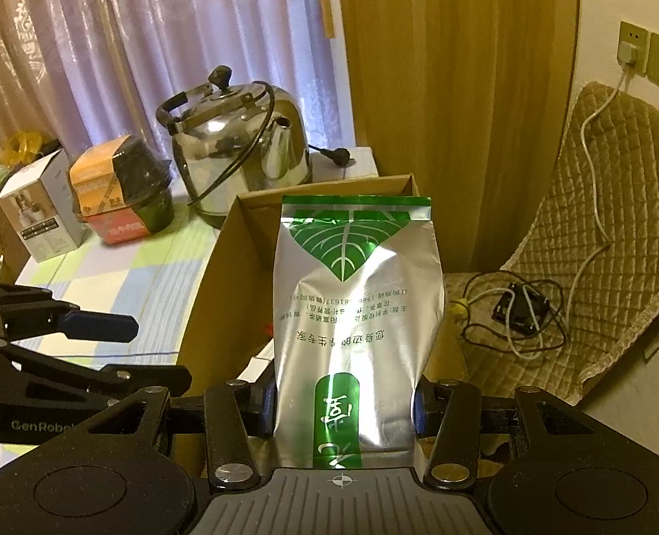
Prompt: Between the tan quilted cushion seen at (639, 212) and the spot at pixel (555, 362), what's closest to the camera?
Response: tan quilted cushion seen at (639, 212)

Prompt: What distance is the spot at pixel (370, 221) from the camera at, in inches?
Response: 5.8

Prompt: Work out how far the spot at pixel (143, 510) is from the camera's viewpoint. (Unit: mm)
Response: 42

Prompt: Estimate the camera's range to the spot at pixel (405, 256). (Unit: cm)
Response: 13.4

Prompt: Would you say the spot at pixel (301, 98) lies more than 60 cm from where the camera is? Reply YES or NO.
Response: YES

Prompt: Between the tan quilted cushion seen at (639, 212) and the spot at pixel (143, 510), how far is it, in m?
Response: 0.676

